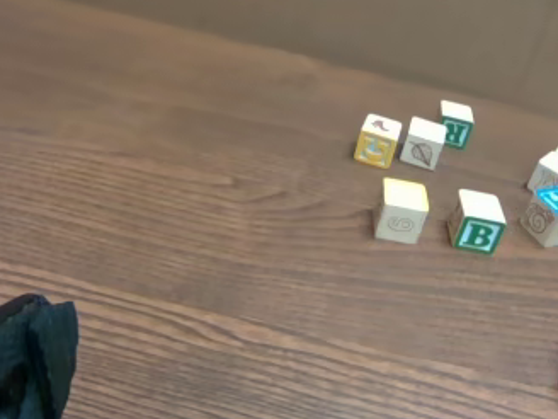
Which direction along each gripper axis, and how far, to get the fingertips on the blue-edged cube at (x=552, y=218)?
right by 16.4 centimetres; down by 16.3 centimetres; forward by 26.8 centimetres
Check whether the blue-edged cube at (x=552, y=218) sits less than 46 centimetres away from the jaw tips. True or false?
true
